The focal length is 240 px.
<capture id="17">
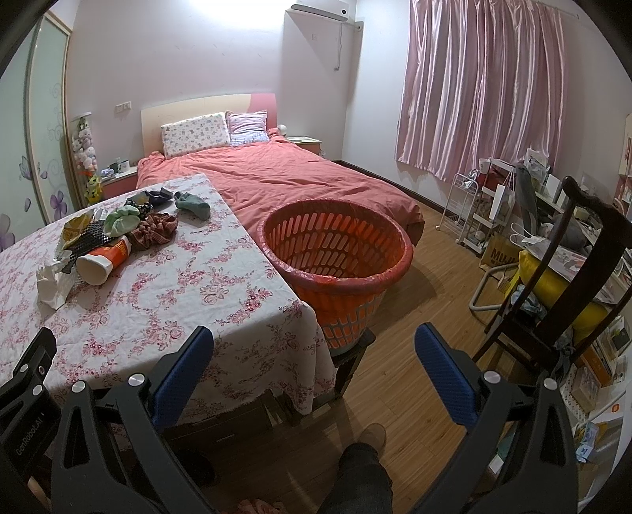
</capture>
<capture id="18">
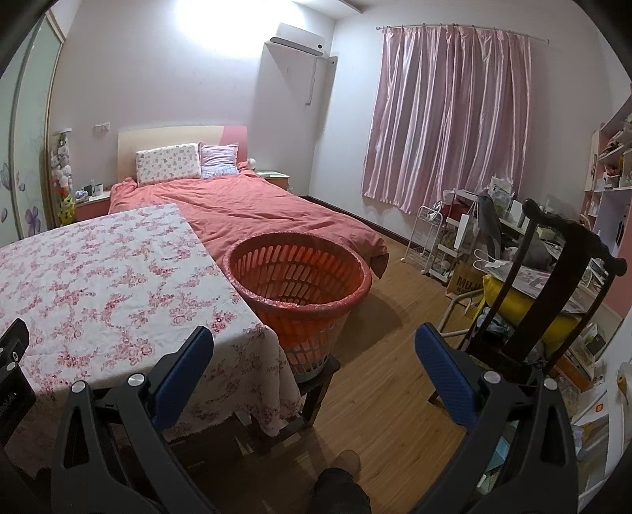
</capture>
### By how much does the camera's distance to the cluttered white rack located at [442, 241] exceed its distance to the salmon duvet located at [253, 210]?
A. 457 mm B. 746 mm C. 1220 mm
A. 457 mm

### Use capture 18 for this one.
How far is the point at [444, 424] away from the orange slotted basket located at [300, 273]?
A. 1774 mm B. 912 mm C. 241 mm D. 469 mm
B. 912 mm

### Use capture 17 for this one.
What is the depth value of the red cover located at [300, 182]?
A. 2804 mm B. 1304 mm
B. 1304 mm

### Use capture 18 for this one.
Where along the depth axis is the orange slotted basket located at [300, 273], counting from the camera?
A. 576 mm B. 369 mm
A. 576 mm

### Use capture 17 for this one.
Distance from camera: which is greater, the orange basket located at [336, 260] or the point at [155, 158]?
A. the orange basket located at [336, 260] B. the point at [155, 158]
B. the point at [155, 158]

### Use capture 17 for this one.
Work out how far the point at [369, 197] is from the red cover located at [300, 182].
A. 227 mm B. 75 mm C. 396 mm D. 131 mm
C. 396 mm

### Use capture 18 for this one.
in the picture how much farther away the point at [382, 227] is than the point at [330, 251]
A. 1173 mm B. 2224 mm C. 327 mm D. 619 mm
B. 2224 mm

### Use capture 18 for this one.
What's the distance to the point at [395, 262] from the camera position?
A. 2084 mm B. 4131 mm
A. 2084 mm

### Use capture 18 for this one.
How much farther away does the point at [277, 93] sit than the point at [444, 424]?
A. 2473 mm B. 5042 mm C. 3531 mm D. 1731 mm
D. 1731 mm

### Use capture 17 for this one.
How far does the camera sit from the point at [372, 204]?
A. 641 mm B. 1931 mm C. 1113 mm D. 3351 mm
C. 1113 mm

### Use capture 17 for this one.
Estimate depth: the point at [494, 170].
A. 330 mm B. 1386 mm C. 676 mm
B. 1386 mm

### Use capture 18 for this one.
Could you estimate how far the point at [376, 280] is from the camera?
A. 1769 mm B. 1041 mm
A. 1769 mm

